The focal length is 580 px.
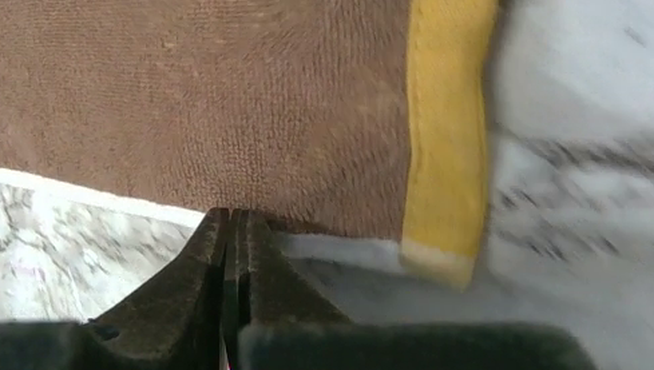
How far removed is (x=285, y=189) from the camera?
0.467 feet

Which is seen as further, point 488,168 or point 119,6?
point 119,6

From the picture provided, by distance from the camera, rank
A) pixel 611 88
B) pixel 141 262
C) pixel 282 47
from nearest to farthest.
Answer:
pixel 611 88 < pixel 282 47 < pixel 141 262

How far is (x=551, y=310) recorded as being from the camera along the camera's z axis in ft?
0.401

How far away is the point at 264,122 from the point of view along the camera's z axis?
0.143 m

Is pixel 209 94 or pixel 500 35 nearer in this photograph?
pixel 500 35

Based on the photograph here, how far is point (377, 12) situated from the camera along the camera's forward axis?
123 mm

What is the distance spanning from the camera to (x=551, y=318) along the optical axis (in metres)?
0.123

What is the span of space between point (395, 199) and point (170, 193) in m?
0.069

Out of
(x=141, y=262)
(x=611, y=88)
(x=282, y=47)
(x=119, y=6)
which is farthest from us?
(x=141, y=262)

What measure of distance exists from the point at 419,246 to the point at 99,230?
0.112m

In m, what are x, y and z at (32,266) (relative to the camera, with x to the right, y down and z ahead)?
(-0.112, 0.031, 0.211)

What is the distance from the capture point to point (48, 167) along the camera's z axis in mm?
191

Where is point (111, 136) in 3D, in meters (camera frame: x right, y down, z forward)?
(-0.067, -0.015, 0.172)

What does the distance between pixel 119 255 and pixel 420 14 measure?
0.405 feet

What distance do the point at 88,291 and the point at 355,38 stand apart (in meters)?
0.133

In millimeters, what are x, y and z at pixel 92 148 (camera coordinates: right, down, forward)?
(-75, -11, 178)

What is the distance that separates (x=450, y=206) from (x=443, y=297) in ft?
0.072

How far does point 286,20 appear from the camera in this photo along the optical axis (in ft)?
0.440

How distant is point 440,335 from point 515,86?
90 mm

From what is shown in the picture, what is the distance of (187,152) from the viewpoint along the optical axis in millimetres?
158

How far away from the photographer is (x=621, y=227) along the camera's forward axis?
0.371 feet
